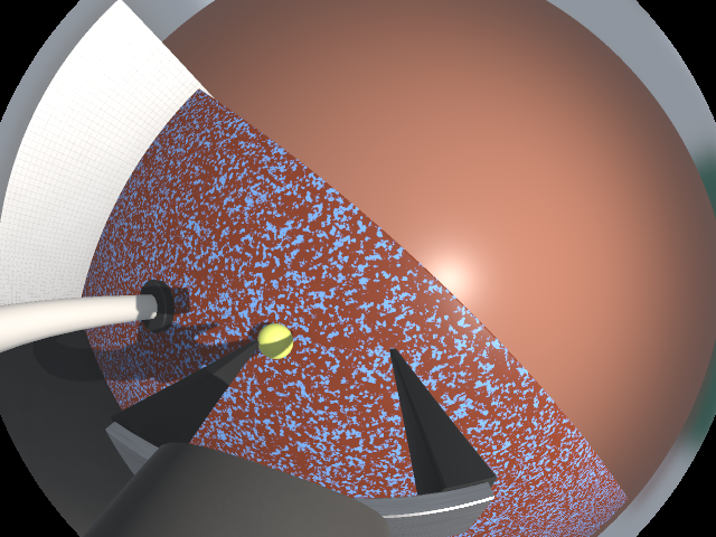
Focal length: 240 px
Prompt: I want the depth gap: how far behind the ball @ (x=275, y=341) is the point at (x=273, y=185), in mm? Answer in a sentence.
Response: The point at (x=273, y=185) is more remote from the camera than the ball @ (x=275, y=341) by 58 mm.

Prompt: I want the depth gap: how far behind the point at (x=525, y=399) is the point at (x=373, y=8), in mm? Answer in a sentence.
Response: The point at (x=373, y=8) is more remote from the camera than the point at (x=525, y=399) by 829 mm.

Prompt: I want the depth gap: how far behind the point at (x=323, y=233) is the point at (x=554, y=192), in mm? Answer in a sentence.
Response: The point at (x=554, y=192) is more remote from the camera than the point at (x=323, y=233) by 569 mm.

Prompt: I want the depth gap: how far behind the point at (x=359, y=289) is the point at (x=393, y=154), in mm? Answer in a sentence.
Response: The point at (x=393, y=154) is more remote from the camera than the point at (x=359, y=289) by 673 mm.

